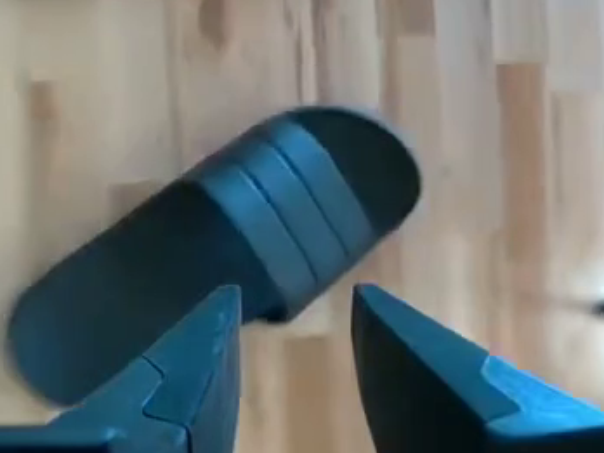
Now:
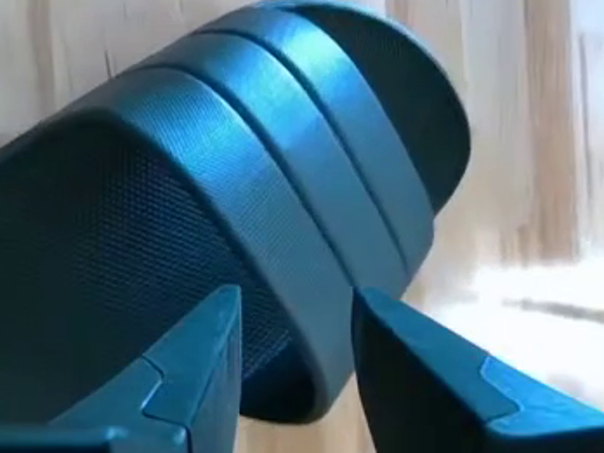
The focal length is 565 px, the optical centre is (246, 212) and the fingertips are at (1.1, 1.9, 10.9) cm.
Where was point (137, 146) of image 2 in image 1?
[207, 201]
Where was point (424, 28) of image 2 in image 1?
[408, 109]
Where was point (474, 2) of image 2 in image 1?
[452, 84]
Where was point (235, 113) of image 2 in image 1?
[252, 179]
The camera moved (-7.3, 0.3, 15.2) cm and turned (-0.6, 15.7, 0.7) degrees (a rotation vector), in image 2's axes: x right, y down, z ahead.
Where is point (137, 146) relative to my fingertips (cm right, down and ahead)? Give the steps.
Same point in image 1: (207, 201)
Lens distortion: small
Without the rotation = (207, 201) rotated by (0.6, -15.7, -0.7) degrees = (44, 196)
Shift in x = 44 − 137 = -93 px
Pixels from centre = 44 − 246 = -202 px
Depth = (focal length × move right − pixels from centre × move ahead) ÷ shift = (565 × (-7.3) − (-202) × 15.2) ÷ (-93) = (-4124.5 − (-3070.4)) ÷ (-93) = -1054.1 ÷ (-93) = 11.3 cm
Right of the camera = (x − centre x) × depth ÷ focal length = (137 − 246) × 11.3 ÷ 565 = -2.2 cm
Down from the camera = (y − centre y) × depth ÷ focal length = (146 − 212) × 11.3 ÷ 565 = -1.3 cm
From the fingertips = (right, down, depth) − fingertips = (-2.2, -1.3, 11.3) − (1.1, 1.9, 10.9) = (-3.3, -3.2, 0.4) cm
Between the fingers? no
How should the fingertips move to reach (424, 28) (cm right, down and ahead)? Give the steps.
Same point in image 1: (408, 109)
Lens distortion: small
Without the rotation = (408, 109) rotated by (0.6, -15.7, -0.7) degrees = (248, 106)
Shift in x = 248 − 424 = -176 px
Pixels from centre = 248 − 246 = 2 px
Depth = (focal length × move right − pixels from centre × move ahead) ÷ shift = (565 × (-7.3) − 2 × 15.2) ÷ (-176) = (-4124.5 − 30.4) ÷ (-176) = -4154.9 ÷ (-176) = 23.6 cm
Right of the camera = (x − centre x) × depth ÷ focal length = (424 − 246) × 23.6 ÷ 565 = 7.4 cm
Down from the camera = (y − centre y) × depth ÷ focal length = (28 − 212) × 23.6 ÷ 565 = -7.7 cm
From the fingertips = (right, down, depth) − fingertips = (7.4, -7.7, 23.6) − (1.1, 1.9, 10.9) = (6.3, -9.6, 12.7) cm
Between the fingers? no
